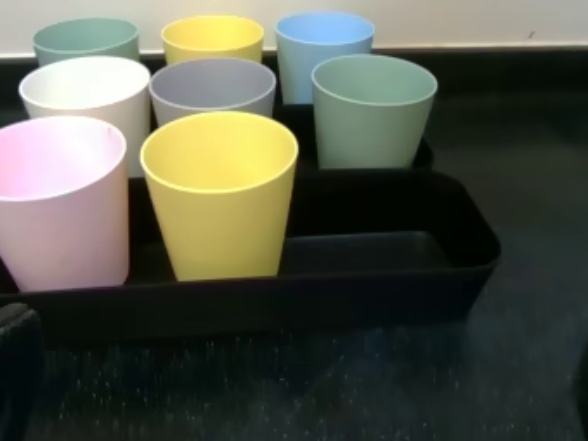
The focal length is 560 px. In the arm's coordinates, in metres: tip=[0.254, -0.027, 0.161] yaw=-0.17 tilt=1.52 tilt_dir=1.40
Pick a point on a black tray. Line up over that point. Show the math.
Black tray: at (391, 252)
Where the gripper would land: below the picture
Offset right in the picture: about 0.055 m
Offset up in the picture: about 0.210 m
Picture right, in the arm's axes = (cos(yaw), sin(yaw)) = (cos(-0.17), sin(-0.17)) = (0.986, -0.169)
Picture up, in the arm's axes = (-sin(yaw), cos(yaw)) = (0.169, 0.986)
Move = offset right * picture right + offset up * picture up = 0.055 * (0.986, -0.169) + 0.210 * (0.169, 0.986) = (0.090, 0.198) m
Goal = tip + move = (0.254, -0.027) + (0.090, 0.198) = (0.344, 0.171) m
Distance to move = sqrt(0.090^2 + 0.198^2) = 0.217 m
Lined up before moving (within 0.02 m)? 0.217 >= 0.02, so no
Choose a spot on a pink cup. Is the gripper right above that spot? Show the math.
Pink cup: at (40, 171)
Where the gripper would land: below the picture
Offset right in the picture: about -0.134 m
Offset up in the picture: about 0.180 m
Picture right, in the arm's axes = (cos(yaw), sin(yaw)) = (cos(-0.17), sin(-0.17)) = (0.986, -0.169)
Picture up, in the arm's axes = (-sin(yaw), cos(yaw)) = (0.169, 0.986)
Move = offset right * picture right + offset up * picture up = -0.134 * (0.986, -0.169) + 0.180 * (0.169, 0.986) = (-0.102, 0.200) m
Goal = tip + move = (0.254, -0.027) + (-0.102, 0.200) = (0.152, 0.173) m
Distance to move = sqrt((-0.102)^2 + 0.200^2) = 0.225 m
Lined up (within 0.02 m)? 0.225 >= 0.02, so no
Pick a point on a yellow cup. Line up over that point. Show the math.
Yellow cup: at (217, 157)
Where the gripper would land: below the picture
Offset right in the picture: about -0.045 m
Offset up in the picture: about 0.194 m
Picture right, in the arm's axes = (cos(yaw), sin(yaw)) = (cos(-0.17), sin(-0.17)) = (0.986, -0.169)
Picture up, in the arm's axes = (-sin(yaw), cos(yaw)) = (0.169, 0.986)
Move = offset right * picture right + offset up * picture up = -0.045 * (0.986, -0.169) + 0.194 * (0.169, 0.986) = (-0.012, 0.199) m
Goal = tip + move = (0.254, -0.027) + (-0.012, 0.199) = (0.242, 0.172) m
Distance to move = sqrt((-0.012)^2 + 0.199^2) = 0.199 m
Lined up before moving (within 0.02 m)? 0.199 >= 0.02, so no
